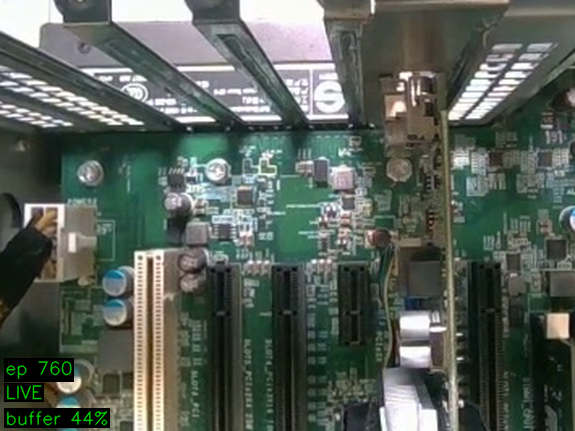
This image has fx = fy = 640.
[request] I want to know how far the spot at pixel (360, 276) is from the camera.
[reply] The spot at pixel (360, 276) sits about 19.8 centimetres away.
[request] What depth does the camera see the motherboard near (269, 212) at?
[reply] Its depth is about 20.8 centimetres.
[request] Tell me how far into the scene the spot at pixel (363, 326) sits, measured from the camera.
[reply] Approximately 20.0 centimetres.
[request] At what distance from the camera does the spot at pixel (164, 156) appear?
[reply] Approximately 21.3 centimetres.
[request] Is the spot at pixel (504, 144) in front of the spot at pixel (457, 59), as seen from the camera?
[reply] no
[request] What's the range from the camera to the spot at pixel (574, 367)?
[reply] The camera is 18.1 centimetres from the spot at pixel (574, 367).
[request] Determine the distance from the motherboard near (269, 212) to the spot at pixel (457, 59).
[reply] That's roughly 10.1 centimetres.
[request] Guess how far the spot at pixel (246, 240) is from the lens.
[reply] Somewhere near 20.9 centimetres.
